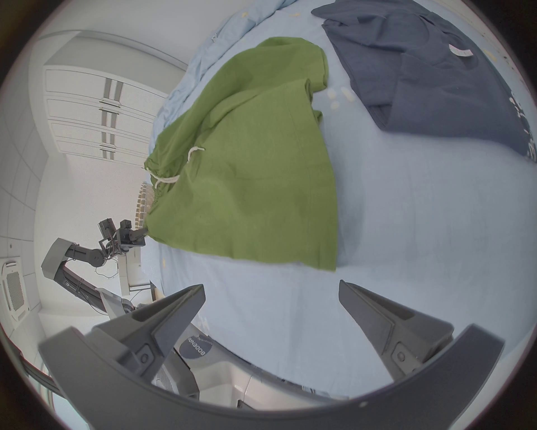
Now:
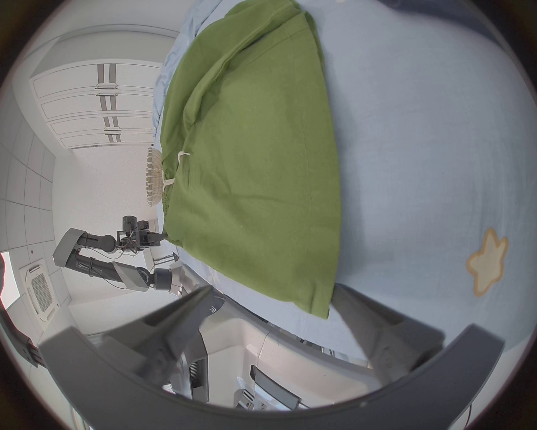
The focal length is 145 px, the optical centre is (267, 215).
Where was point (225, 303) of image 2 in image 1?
[212, 346]
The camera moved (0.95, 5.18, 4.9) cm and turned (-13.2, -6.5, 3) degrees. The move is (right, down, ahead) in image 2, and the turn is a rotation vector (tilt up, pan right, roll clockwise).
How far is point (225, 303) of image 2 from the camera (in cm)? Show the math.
Match in image 1: (212, 346)
Lens distortion: too large to triangulate
Depth: about 24.1 cm
